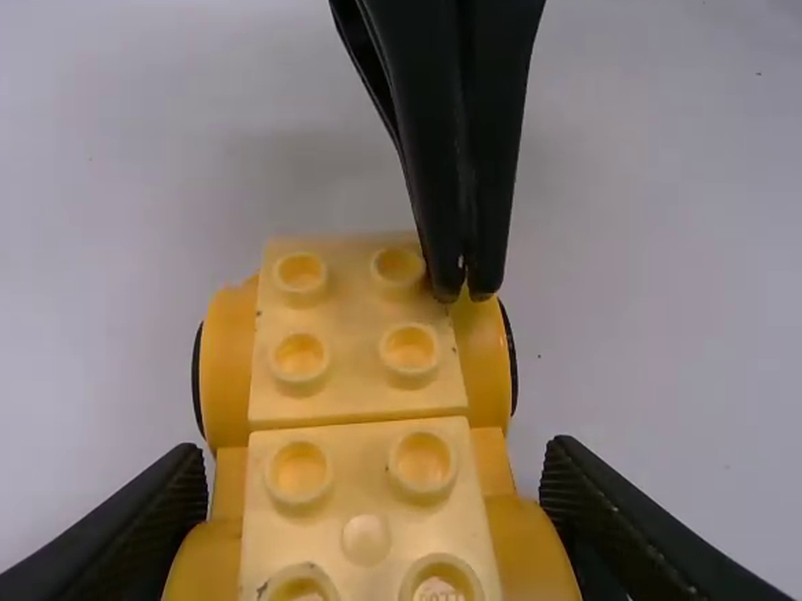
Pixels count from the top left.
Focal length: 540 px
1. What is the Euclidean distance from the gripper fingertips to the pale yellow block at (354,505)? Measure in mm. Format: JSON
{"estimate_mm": 24}
